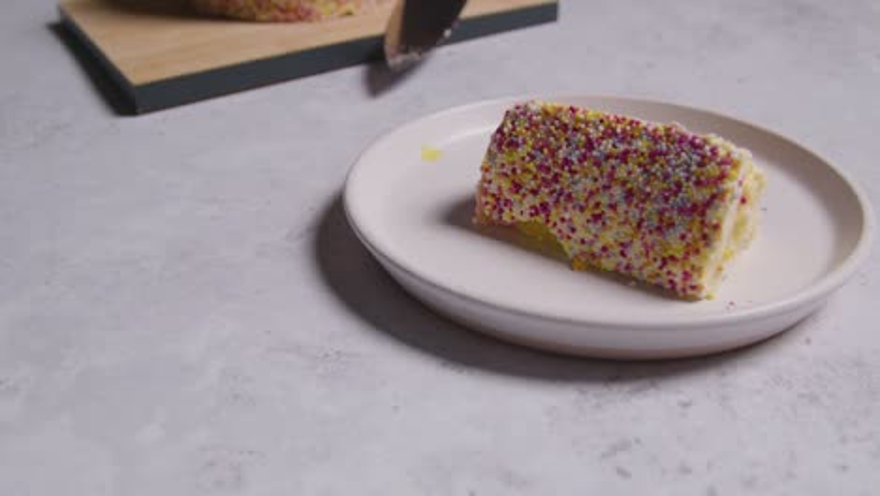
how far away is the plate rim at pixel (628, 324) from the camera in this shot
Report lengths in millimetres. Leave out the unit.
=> 518
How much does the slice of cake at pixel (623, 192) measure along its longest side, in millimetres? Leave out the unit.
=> 105
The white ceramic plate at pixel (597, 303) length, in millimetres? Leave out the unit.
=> 197
